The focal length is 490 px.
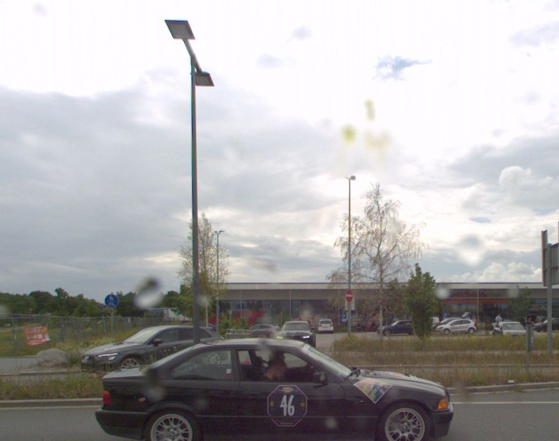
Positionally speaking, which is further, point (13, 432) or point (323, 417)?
point (13, 432)

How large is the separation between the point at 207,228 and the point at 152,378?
2049cm

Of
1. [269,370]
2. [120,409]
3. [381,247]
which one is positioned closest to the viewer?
[120,409]

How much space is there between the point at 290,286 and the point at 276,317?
639 centimetres

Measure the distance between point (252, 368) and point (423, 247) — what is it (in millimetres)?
19386

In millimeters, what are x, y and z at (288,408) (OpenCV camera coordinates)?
(93, 2117, 5469)

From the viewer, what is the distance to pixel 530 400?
26.3 ft

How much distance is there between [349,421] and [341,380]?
0.49 meters

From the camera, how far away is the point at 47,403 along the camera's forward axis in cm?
930

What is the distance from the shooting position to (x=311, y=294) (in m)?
68.8

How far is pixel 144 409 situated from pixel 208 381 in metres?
0.76

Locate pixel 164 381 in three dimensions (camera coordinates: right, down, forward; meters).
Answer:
(-1.33, 1.85, 5.79)

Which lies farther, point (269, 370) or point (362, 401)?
point (269, 370)

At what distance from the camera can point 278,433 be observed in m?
5.52

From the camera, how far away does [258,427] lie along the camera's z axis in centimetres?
541

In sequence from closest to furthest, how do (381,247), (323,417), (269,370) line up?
(323,417)
(269,370)
(381,247)

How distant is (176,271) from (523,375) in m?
18.8

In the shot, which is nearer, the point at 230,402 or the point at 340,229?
the point at 230,402

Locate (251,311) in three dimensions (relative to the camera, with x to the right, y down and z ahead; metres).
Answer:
(-3.67, 12.31, 68.64)

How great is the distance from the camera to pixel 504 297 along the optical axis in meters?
67.5

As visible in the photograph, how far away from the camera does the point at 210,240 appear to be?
2610cm

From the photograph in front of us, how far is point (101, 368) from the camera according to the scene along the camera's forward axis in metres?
11.2

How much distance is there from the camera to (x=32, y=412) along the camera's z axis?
350 inches
